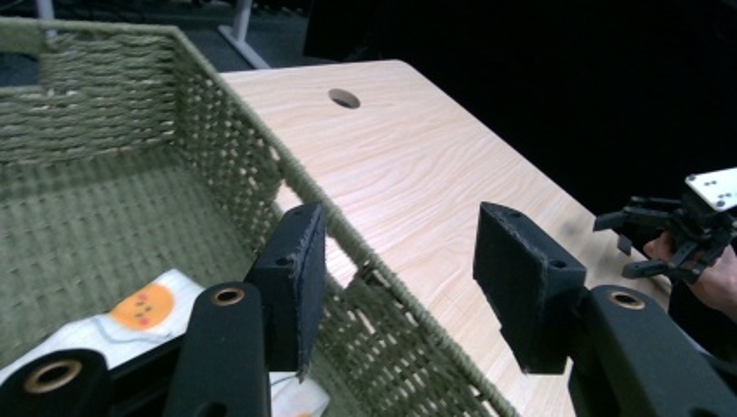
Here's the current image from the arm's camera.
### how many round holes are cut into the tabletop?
just one

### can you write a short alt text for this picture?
gripper jaws over the edge of a woven basket on a table

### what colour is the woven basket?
the basket is a muted green.

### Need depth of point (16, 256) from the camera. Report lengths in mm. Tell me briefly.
Close to 243 mm.

